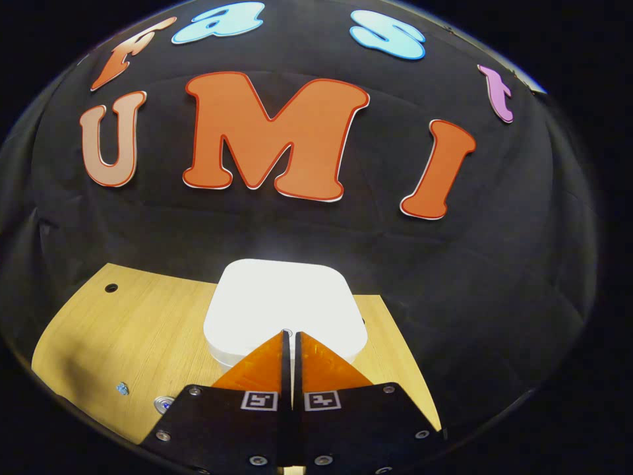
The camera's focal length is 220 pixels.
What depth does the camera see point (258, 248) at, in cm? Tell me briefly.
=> Point (258, 248) is at a depth of 51.6 centimeters.
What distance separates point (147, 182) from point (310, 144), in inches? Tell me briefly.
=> The real-world distance between point (147, 182) and point (310, 144) is approximately 15.3 inches.
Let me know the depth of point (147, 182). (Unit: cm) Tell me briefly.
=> Point (147, 182) lies at roughly 36.5 centimeters from the camera.
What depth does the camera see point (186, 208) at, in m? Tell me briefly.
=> The distance from the camera to point (186, 208) is 0.425 meters.
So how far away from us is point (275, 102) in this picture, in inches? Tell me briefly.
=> The range from the camera to point (275, 102) is 12.3 inches.
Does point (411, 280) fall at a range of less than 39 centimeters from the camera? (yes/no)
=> No
